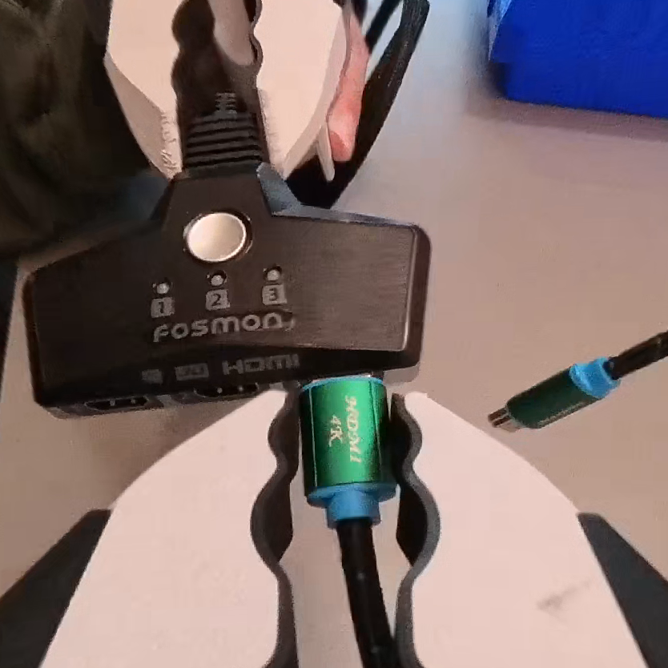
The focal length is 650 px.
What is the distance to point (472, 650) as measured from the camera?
0.07 m

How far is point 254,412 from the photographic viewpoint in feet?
0.39

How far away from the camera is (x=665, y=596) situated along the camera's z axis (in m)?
0.08

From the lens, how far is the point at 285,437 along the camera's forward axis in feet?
0.40

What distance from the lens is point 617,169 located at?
0.43m

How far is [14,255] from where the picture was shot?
36.5 cm
